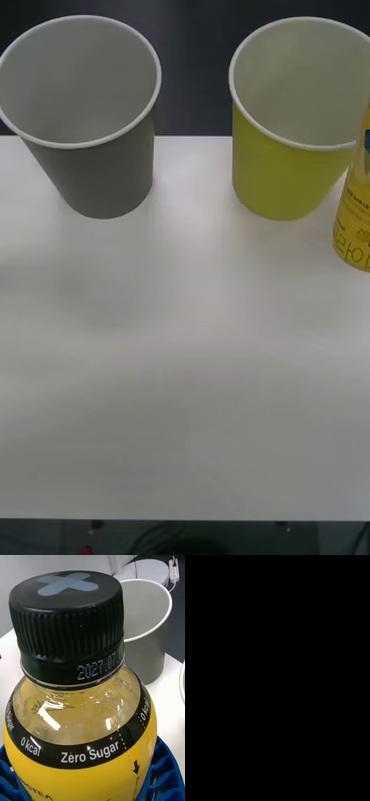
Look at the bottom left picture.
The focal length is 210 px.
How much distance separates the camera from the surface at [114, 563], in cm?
It's about 217.3cm away.
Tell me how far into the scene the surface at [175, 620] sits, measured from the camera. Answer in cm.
165.5cm from the camera.
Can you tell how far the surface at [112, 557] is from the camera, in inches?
It's about 84.0in away.
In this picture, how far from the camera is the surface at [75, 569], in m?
The camera is 1.974m from the surface at [75, 569].
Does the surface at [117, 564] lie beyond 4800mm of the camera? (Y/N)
N
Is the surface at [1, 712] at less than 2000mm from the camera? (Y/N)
Y
